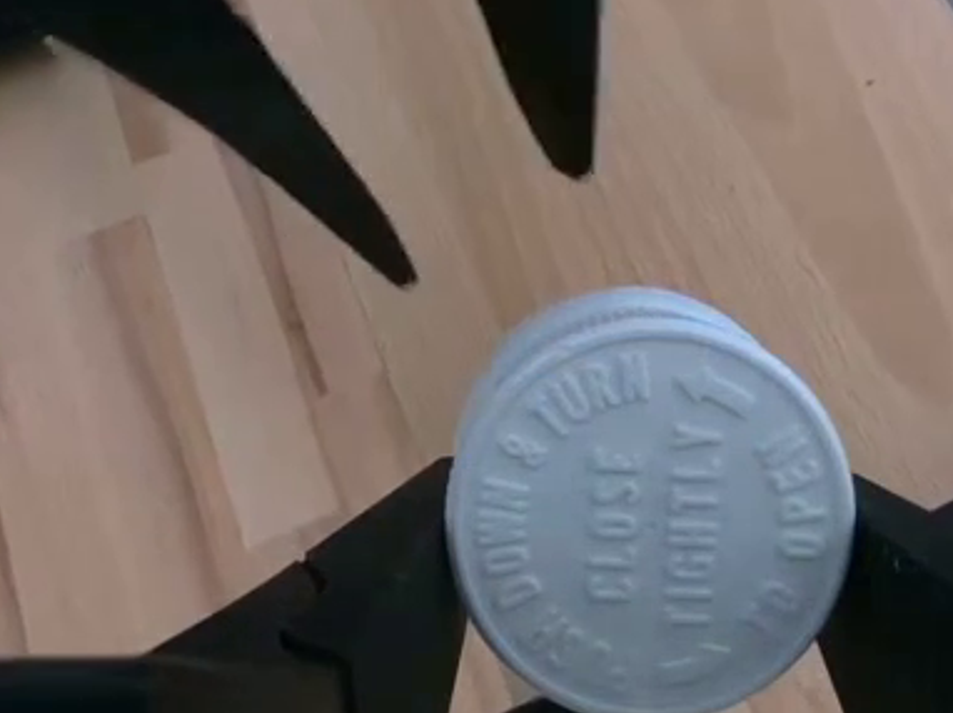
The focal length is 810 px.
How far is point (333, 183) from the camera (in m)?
0.121
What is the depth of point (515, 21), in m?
0.130
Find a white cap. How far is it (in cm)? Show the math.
Location: (652, 514)
Edges: (526, 678), (762, 347)
Size in pixels = √((762 − 526)² + (678 − 347)²) = 407 px
Real size ≈ 4.3 cm
Depth = focal length × real size ÷ size in pixels = 810 × 4.3 ÷ 407 = 8.6 cm
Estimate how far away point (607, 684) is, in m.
0.087
